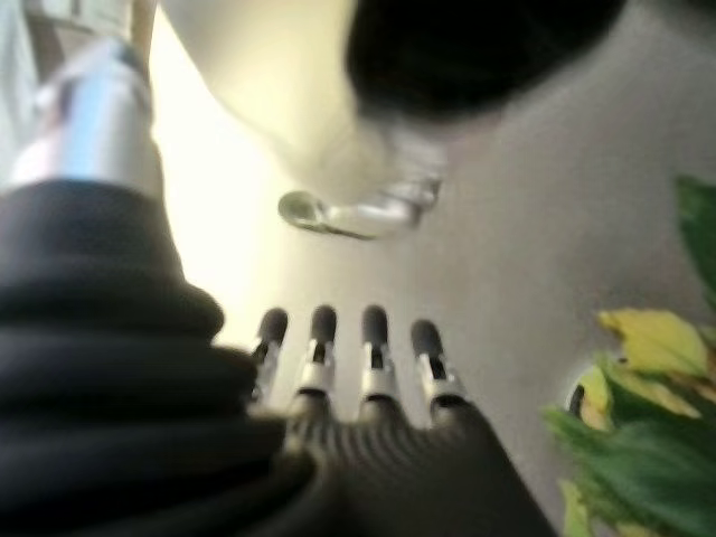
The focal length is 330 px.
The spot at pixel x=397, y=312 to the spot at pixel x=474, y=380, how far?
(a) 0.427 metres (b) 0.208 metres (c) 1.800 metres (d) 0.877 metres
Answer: (b)
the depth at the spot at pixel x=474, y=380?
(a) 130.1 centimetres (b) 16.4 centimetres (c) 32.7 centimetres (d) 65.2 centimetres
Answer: (d)
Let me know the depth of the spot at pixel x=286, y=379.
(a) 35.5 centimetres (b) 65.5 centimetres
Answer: (b)
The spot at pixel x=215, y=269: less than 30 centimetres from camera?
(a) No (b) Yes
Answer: (a)
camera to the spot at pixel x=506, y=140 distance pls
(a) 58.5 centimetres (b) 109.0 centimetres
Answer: (a)
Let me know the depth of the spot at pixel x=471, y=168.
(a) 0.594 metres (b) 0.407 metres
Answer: (a)
